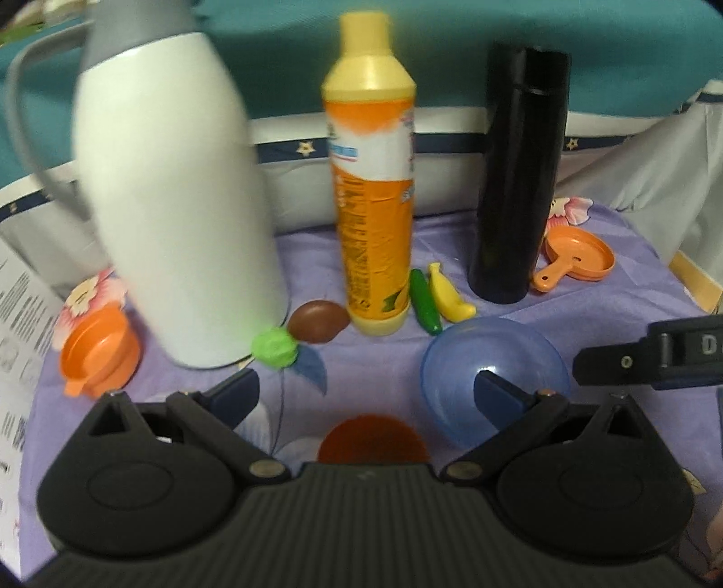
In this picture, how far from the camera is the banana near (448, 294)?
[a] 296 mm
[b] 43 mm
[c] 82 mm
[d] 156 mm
a
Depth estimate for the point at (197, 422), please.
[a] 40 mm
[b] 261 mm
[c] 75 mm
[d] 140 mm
c
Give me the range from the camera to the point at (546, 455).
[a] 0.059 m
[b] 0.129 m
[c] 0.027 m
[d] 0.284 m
a
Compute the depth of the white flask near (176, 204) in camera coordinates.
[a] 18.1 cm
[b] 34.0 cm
a
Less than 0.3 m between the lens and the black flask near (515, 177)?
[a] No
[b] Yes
b
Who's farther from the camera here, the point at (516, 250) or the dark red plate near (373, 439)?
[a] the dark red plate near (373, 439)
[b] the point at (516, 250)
b
